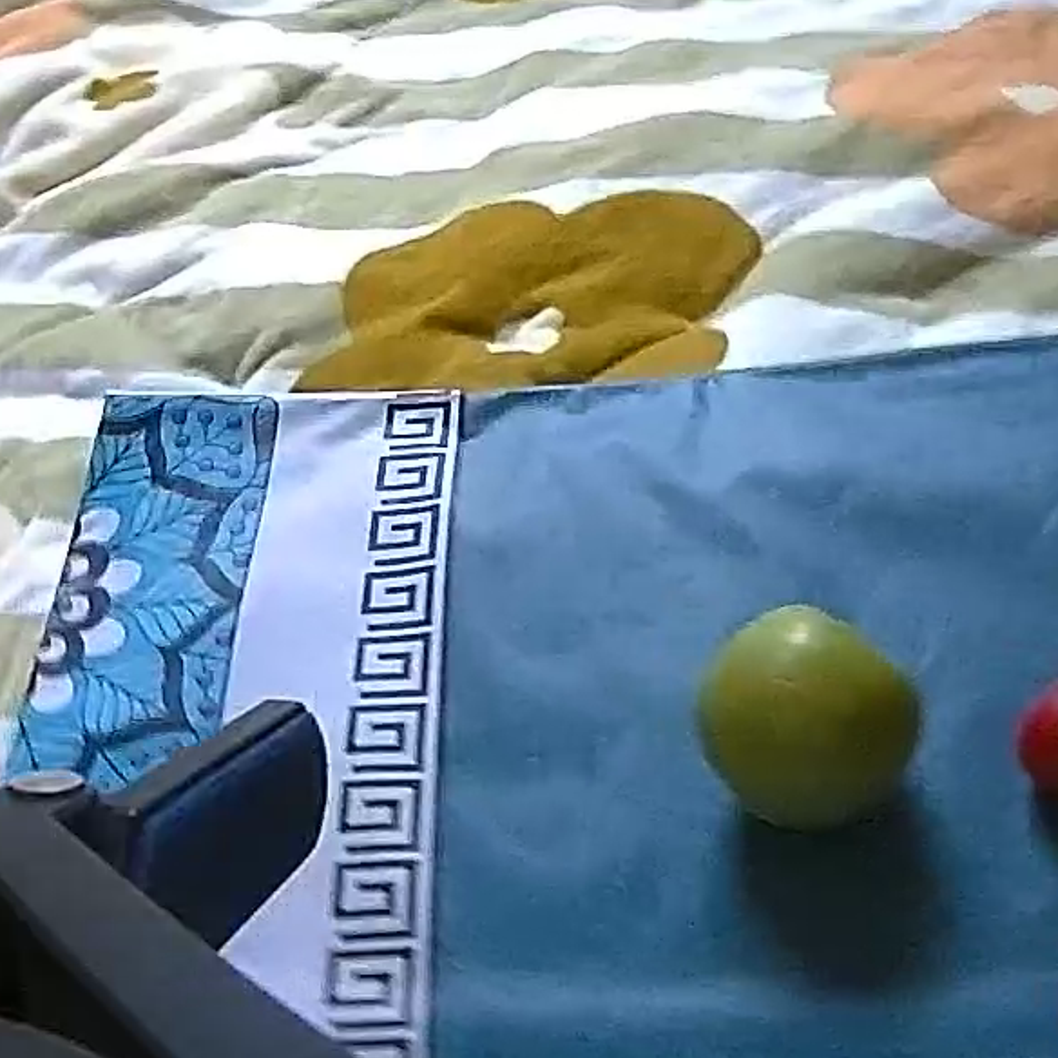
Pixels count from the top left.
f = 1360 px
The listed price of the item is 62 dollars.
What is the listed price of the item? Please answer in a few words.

62 dollars

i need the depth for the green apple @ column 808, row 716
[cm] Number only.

30.6

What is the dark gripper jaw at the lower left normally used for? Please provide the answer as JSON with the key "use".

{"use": "grasping and holding objects"}

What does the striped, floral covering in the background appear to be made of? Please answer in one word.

Fabric

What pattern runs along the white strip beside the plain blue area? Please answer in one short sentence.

A dark Greek key pattern of squared spirals runs along the strip.

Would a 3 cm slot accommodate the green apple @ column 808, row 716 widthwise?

no

